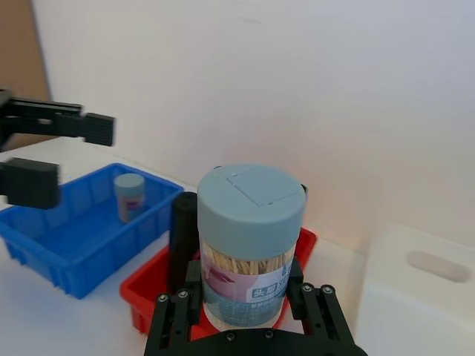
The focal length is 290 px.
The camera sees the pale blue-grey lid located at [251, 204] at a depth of 11.4 cm.
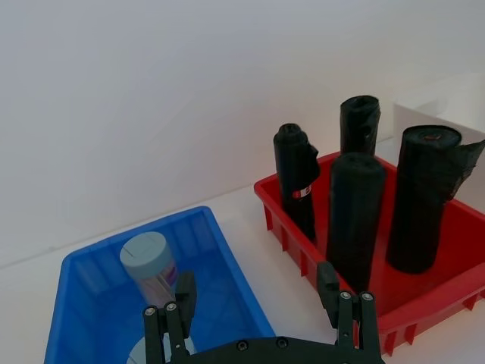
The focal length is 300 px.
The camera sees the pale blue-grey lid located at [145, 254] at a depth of 29.7 cm.
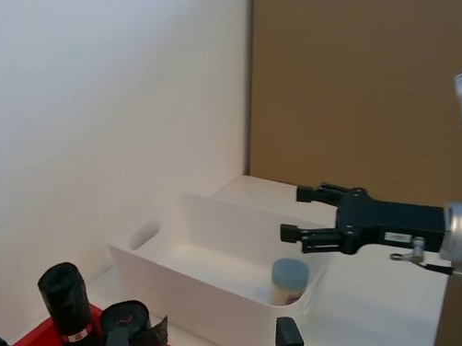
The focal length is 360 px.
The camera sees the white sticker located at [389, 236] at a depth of 35.0 cm.
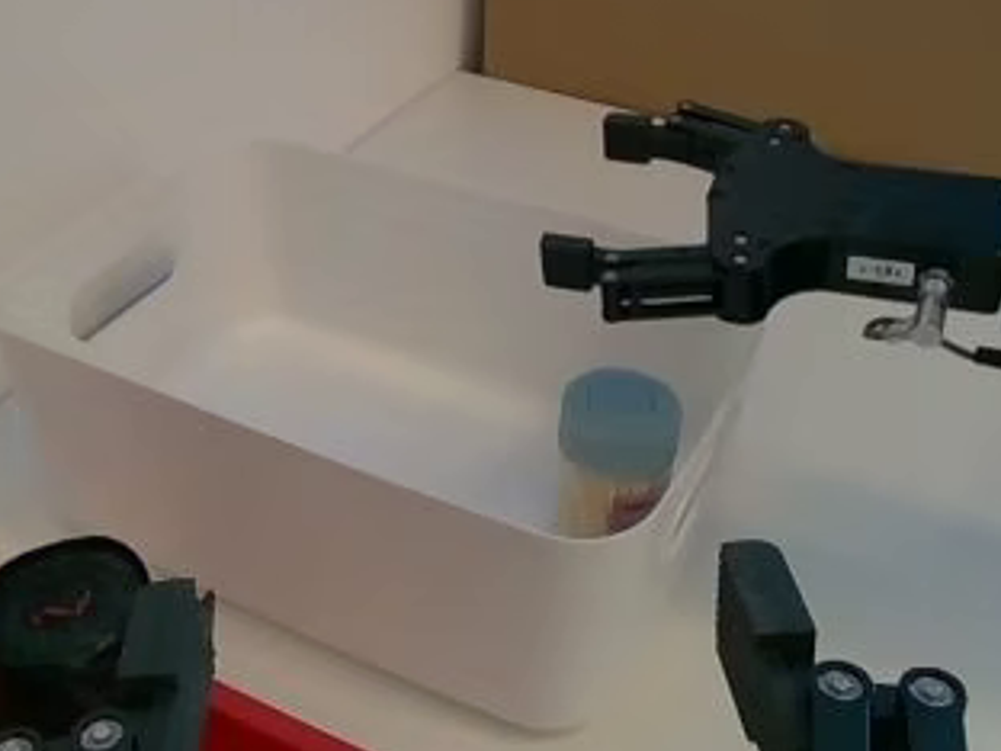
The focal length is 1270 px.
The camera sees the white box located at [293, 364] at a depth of 66.7 cm.
